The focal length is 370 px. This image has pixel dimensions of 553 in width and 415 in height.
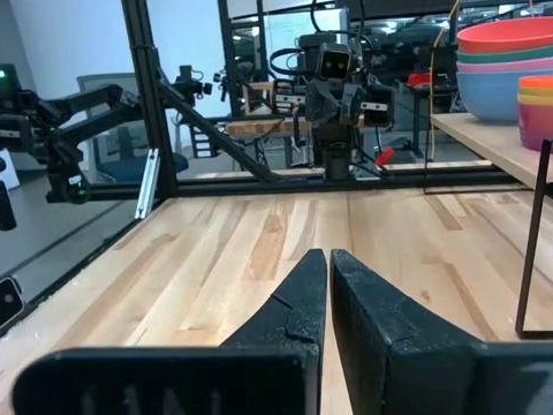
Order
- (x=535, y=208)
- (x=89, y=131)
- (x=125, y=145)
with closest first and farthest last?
1. (x=535, y=208)
2. (x=89, y=131)
3. (x=125, y=145)

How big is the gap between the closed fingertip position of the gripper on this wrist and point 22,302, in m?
0.442

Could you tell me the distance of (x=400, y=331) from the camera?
6.2 centimetres

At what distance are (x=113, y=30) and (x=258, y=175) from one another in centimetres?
357.1

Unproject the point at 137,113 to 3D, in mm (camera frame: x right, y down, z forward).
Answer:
(-356, -242, 986)

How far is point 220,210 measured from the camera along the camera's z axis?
2.324 ft

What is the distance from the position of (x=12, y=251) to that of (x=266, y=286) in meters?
2.903

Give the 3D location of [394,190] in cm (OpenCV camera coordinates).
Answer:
(23.0, -3.2, 71.7)

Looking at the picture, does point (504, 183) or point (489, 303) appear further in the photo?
point (504, 183)

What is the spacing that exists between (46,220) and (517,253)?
11.754ft

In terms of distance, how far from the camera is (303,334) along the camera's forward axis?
0.061 meters

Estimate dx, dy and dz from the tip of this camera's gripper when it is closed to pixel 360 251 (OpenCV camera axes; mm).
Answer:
(97, 42, 396)

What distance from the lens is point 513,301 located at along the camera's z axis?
37.0 cm

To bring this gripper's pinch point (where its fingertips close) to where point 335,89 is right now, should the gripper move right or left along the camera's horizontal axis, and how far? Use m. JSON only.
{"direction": "right", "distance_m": 0.072}

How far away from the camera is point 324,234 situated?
1.860ft

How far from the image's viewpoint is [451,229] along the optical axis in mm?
538

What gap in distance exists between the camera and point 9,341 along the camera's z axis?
39.3 centimetres

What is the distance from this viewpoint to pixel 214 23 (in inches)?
136.84

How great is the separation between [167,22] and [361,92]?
3.452 metres

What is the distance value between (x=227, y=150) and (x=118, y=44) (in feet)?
11.490

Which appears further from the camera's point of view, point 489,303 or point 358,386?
point 489,303

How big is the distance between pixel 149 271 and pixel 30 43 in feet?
13.563

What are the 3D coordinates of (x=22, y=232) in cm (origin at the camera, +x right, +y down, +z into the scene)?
(-199.3, 19.5, 304.4)

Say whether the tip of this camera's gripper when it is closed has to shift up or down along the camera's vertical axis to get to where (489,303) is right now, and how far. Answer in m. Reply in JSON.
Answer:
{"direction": "down", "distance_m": 0.080}

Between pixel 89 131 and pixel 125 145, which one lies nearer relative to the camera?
pixel 89 131

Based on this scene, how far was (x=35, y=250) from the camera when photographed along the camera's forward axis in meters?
2.674

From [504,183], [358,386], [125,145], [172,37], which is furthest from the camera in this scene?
[172,37]
